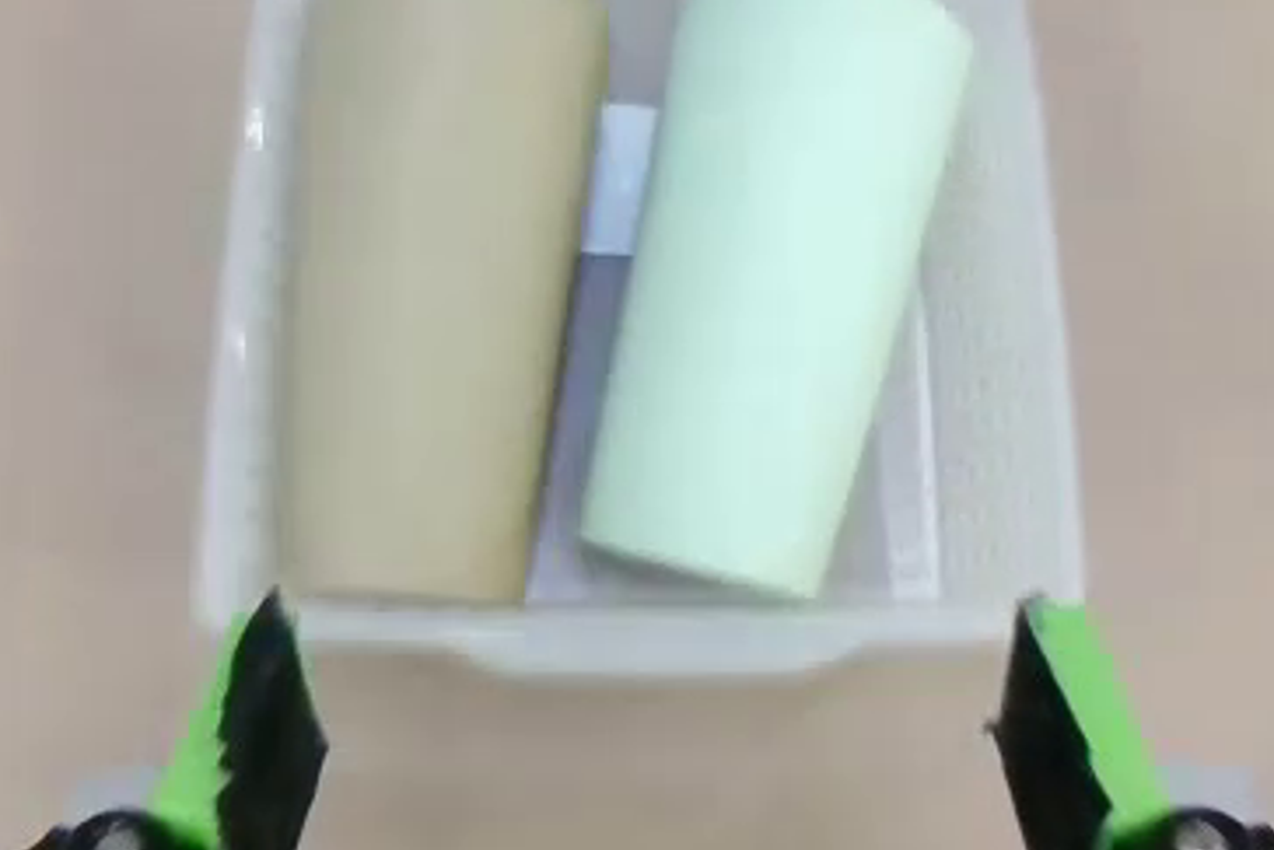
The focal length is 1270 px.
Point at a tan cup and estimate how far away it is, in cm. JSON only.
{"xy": [453, 75], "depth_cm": 30.5}
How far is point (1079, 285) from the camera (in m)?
0.403
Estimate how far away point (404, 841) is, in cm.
32.5
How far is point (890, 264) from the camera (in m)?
0.316
